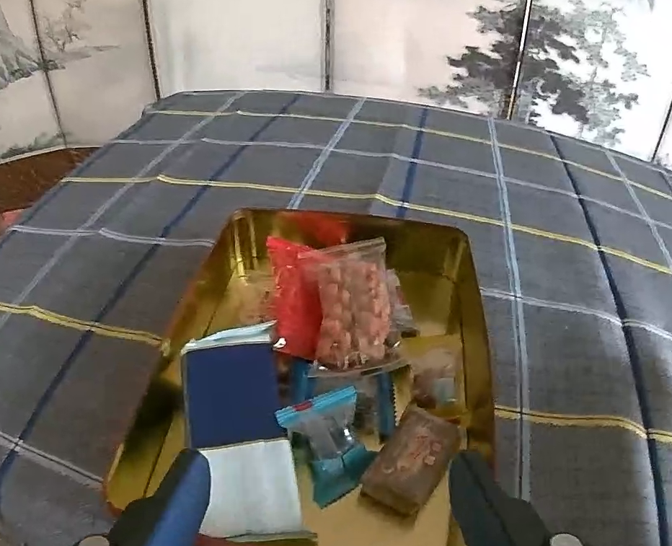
the spot at pixel x=192, y=4 z distance from camera: 40 in
Euclidean distance the spot at pixel x=630, y=176 to the spot at pixel x=192, y=4: 43 in
the spot at pixel x=220, y=53 z distance from camera: 44 in
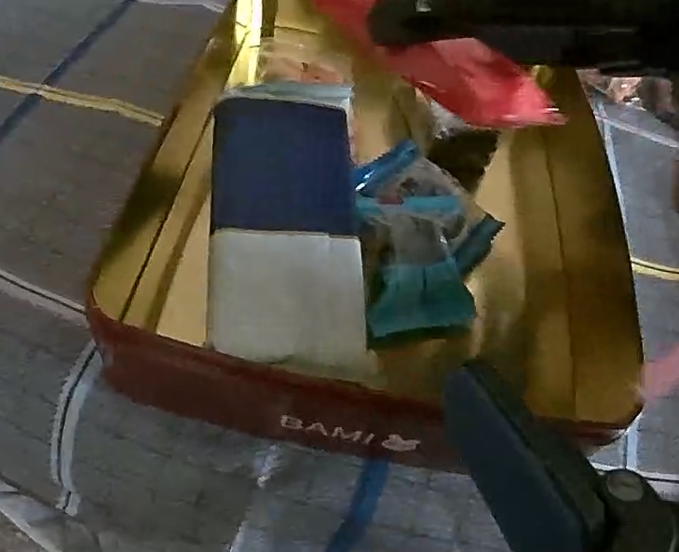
the spot at pixel x=578, y=354 z distance from camera: 9 in
Euclidean distance the spot at pixel x=26, y=540 to the spot at pixel x=671, y=66: 33 in
the spot at pixel x=160, y=316 z distance from camera: 8 in
